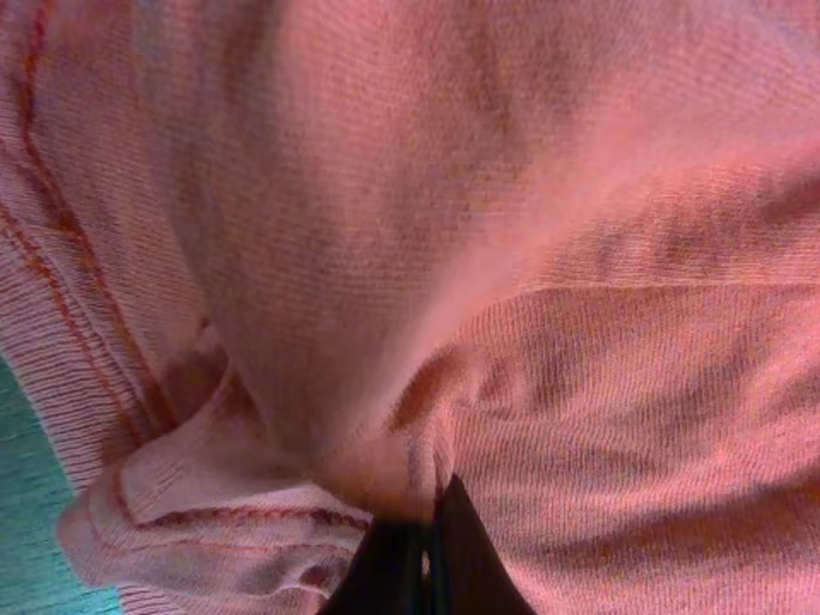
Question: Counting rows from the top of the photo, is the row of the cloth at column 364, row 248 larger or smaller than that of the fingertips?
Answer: Smaller.

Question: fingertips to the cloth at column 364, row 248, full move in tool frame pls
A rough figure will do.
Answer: Left: 8 millimeters, up: 47 millimeters, back: 3 millimeters.

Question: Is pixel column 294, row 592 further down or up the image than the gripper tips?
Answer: Down.

